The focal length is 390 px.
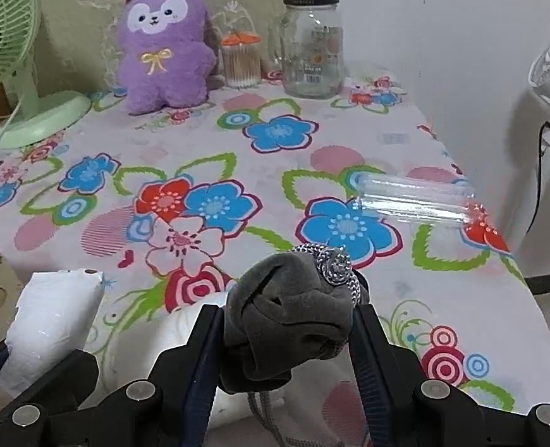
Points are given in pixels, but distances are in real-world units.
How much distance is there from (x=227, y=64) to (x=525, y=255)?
0.936m

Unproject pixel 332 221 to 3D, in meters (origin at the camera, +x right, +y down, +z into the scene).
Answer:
(0.045, -0.001, 0.304)

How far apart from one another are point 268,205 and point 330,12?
280 millimetres

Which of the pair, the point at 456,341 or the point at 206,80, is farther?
the point at 206,80

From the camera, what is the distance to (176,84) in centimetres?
48.4

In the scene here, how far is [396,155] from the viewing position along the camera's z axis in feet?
1.231

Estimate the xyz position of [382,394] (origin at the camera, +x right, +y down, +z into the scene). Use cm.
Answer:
(2.4, 3.8, 7.8)

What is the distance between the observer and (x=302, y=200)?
328mm

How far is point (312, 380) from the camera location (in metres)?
0.203

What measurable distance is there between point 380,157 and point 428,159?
50 mm

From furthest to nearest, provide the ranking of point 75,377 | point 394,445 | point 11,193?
point 11,193 → point 75,377 → point 394,445

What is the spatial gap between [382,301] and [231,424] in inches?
4.76

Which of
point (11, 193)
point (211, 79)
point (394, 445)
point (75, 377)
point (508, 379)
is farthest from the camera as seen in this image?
point (211, 79)

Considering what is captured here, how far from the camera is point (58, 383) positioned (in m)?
0.107

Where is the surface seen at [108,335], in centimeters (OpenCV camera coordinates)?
(-11.0, 7.4, 23.3)

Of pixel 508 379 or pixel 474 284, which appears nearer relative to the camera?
pixel 508 379

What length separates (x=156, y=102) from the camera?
49.9 centimetres

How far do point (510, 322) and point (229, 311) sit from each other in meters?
0.202

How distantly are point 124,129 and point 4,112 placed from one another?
14.67 inches

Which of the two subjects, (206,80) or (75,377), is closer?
(75,377)

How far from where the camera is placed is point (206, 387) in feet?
0.296

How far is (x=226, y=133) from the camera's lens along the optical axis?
437 mm

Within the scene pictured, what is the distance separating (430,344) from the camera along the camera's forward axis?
0.695 ft
